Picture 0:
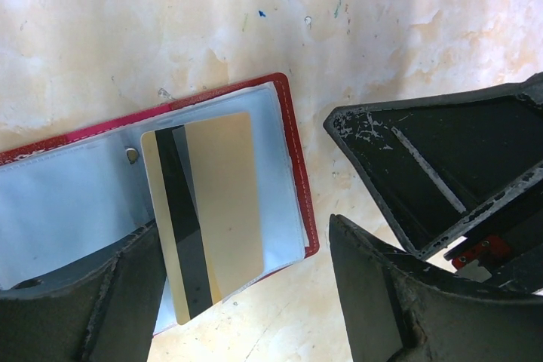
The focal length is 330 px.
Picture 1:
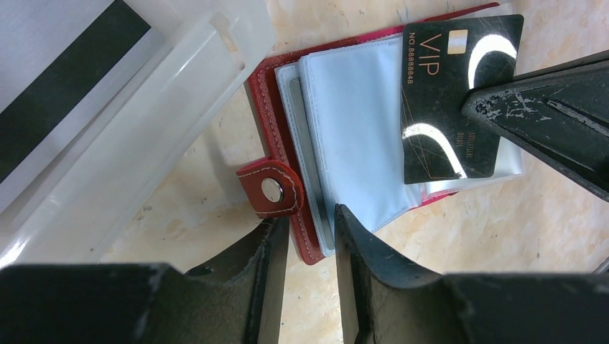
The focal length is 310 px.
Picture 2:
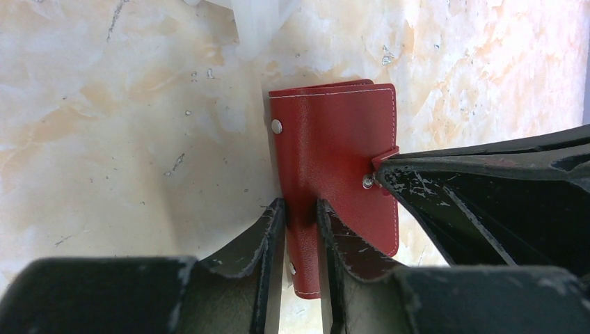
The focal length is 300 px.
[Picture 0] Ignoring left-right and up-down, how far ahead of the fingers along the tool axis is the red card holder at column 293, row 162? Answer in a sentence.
The red card holder at column 293, row 162 is 0.040 m ahead.
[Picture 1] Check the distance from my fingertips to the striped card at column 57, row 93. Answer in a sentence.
I'd put it at 0.107 m.
